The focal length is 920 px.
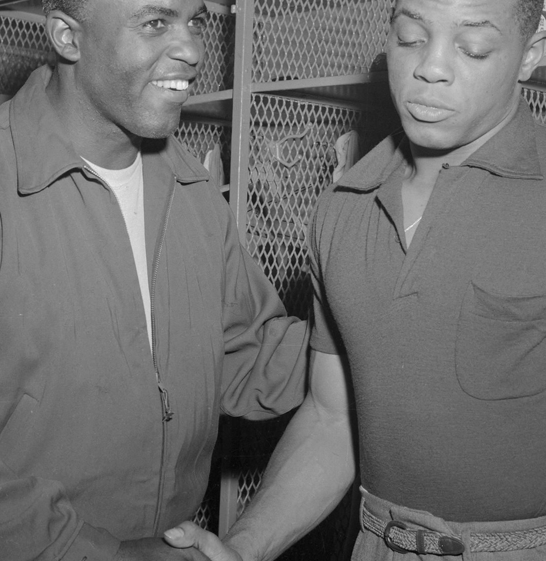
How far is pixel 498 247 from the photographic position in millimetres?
1556

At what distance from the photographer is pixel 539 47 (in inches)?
65.8

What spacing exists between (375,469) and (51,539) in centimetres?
61

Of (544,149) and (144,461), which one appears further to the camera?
(144,461)

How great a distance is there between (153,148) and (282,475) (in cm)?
81

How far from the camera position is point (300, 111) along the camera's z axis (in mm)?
3149

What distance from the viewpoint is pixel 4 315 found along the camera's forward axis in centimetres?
182

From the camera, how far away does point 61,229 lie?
6.28 feet

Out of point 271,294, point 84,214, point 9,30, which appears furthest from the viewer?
point 9,30

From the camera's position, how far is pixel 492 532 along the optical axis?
1587 millimetres

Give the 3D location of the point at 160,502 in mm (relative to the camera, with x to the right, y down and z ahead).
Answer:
(-242, 477, 2027)

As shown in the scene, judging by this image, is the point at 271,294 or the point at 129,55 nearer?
the point at 129,55

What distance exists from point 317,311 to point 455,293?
420 millimetres

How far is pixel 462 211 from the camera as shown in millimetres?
1617

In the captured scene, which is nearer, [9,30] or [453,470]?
[453,470]

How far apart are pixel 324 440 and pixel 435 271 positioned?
553mm

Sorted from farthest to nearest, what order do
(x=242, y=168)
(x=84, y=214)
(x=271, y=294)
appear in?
(x=242, y=168), (x=271, y=294), (x=84, y=214)

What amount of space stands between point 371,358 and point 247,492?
1.55 m

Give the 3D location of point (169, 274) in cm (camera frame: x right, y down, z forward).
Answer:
(-23, -1, 206)

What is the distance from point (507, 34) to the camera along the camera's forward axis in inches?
62.5

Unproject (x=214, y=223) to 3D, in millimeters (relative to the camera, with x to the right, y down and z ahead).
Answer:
(-140, -136, 2222)

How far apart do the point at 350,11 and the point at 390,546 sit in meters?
2.00

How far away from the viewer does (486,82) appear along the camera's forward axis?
160 centimetres
